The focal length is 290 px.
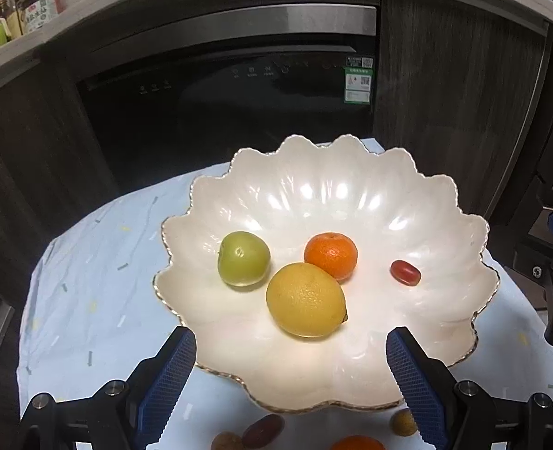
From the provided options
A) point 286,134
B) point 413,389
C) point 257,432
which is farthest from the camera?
point 286,134

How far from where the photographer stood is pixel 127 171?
2.037ft

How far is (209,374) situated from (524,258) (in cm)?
23.2

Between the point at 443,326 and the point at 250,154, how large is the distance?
254mm

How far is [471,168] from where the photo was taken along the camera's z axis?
480 millimetres

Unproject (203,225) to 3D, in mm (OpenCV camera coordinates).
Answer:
(-70, 0, 271)

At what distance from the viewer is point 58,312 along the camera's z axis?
9.99 inches

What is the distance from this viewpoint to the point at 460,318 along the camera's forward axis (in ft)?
0.572

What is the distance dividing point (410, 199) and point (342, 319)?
0.518ft

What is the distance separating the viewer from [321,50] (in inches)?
15.34

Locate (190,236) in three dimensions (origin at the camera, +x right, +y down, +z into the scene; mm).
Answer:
(-79, 10, 256)

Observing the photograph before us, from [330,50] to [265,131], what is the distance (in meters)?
0.194

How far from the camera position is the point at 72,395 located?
18.8cm

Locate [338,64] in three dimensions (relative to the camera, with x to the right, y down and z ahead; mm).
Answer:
(94, -259, 402)

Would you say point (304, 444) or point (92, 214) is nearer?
point (304, 444)

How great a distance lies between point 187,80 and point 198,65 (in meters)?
0.038

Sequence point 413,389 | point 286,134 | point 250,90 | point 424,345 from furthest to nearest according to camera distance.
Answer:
point 286,134 > point 250,90 > point 424,345 > point 413,389

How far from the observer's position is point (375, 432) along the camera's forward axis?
16.2 centimetres

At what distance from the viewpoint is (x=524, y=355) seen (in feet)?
0.562

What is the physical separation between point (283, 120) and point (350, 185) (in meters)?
0.240

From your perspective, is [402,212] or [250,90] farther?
[250,90]

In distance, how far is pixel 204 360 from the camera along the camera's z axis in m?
0.161

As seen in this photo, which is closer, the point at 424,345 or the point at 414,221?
the point at 424,345
